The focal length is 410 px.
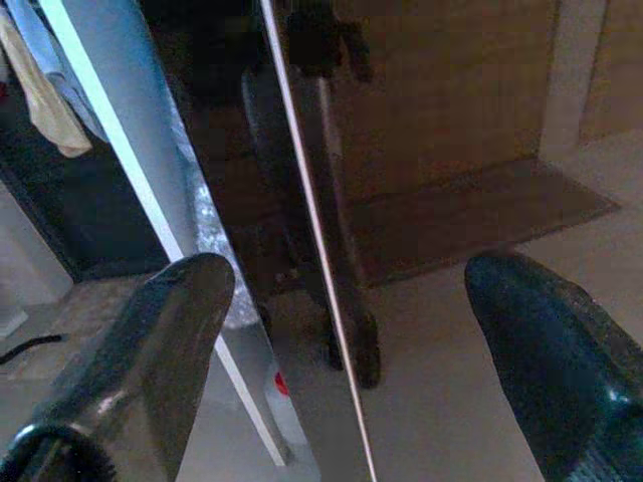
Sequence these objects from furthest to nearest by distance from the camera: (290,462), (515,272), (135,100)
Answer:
(290,462) > (135,100) > (515,272)

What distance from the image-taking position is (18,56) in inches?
29.10

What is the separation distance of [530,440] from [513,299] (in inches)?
1.02

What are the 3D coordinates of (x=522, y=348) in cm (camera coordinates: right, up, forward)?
(3.8, -2.2, 7.7)

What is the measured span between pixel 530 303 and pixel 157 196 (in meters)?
0.43

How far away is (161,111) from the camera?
458 mm

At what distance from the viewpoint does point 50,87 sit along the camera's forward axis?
773 mm

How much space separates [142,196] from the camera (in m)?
0.43

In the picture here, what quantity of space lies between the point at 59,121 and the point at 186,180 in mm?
497

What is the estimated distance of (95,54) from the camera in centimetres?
36.3

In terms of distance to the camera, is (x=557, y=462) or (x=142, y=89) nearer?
(x=557, y=462)

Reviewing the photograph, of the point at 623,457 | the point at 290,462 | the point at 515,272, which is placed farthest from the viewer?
the point at 290,462

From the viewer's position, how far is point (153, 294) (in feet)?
0.24

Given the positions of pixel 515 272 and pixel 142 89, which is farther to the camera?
pixel 142 89

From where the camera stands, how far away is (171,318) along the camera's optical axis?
0.07 m

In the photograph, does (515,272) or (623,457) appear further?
(515,272)

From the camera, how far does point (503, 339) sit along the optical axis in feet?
0.28

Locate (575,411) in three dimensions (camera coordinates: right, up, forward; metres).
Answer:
(0.039, -0.028, 0.063)

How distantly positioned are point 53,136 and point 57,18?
1.888ft

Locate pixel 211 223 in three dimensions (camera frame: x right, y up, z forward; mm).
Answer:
(-126, 11, 457)

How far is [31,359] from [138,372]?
1323 mm

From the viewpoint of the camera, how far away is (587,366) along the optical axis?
0.200ft

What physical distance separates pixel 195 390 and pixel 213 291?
20mm
